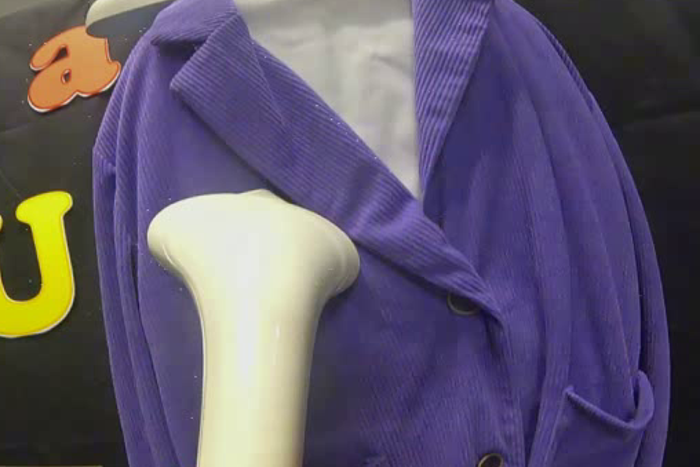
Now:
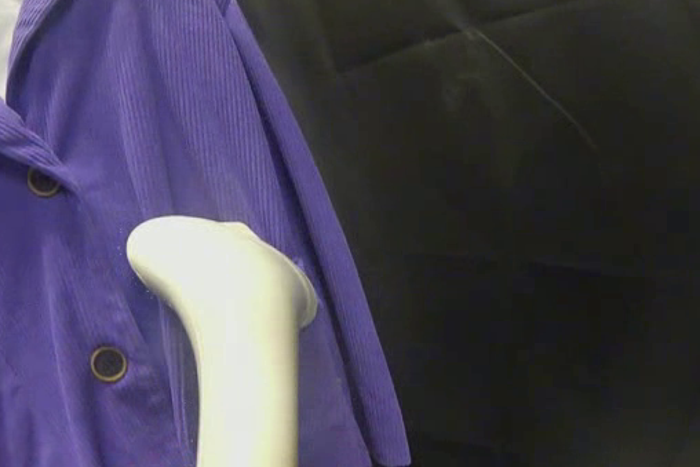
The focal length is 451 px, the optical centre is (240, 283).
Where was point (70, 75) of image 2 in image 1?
[488, 175]
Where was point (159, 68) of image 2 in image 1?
[569, 181]
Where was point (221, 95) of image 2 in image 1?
[616, 217]
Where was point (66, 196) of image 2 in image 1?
[495, 313]
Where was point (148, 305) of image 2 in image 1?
[541, 418]
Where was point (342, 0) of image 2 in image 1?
[590, 55]
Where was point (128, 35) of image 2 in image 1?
[537, 137]
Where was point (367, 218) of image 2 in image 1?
hidden
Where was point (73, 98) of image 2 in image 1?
[493, 203]
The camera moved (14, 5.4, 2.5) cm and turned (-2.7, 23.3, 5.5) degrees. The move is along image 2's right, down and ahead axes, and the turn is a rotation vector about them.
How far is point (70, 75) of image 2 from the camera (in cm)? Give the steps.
Match in image 1: (488, 175)
Lens distortion: too large to triangulate
Depth by eye ~ 23.6 cm
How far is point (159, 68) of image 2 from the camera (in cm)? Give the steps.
Match in image 1: (569, 181)
Lens distortion: too large to triangulate
Depth by eye ~ 24.2 cm
